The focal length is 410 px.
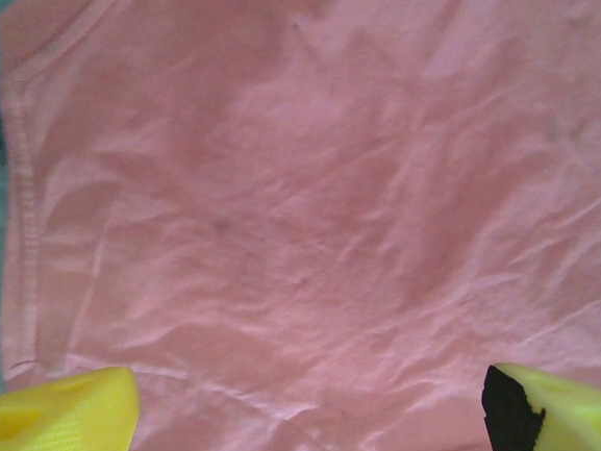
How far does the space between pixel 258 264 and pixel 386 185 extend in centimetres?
8.4

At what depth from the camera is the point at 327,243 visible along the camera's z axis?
0.231m

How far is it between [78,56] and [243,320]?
0.513 ft

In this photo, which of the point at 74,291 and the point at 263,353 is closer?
the point at 74,291

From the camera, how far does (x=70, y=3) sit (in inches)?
7.48

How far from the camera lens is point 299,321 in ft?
0.778

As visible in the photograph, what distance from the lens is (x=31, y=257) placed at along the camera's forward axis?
0.207 meters

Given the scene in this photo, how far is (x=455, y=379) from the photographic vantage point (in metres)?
0.262

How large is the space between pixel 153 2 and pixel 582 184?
26.4 cm

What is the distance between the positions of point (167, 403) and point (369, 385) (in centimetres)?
12.1

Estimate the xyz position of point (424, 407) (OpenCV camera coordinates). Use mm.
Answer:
(81, 119, 262)

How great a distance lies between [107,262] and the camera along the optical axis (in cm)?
21.4

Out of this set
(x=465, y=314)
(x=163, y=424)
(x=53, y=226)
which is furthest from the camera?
(x=465, y=314)

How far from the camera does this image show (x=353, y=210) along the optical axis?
0.755 ft

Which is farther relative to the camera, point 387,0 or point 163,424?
point 163,424

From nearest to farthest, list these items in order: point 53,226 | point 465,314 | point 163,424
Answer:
point 53,226 → point 163,424 → point 465,314

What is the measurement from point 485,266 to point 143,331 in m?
0.205

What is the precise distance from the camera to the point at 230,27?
203 millimetres

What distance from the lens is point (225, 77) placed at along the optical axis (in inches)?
8.14

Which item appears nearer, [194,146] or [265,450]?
[194,146]

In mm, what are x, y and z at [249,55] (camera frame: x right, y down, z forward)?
(-26, -85, 207)

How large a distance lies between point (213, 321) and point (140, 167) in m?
0.092

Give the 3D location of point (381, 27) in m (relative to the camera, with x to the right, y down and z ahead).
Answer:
(0.042, -0.103, 0.215)
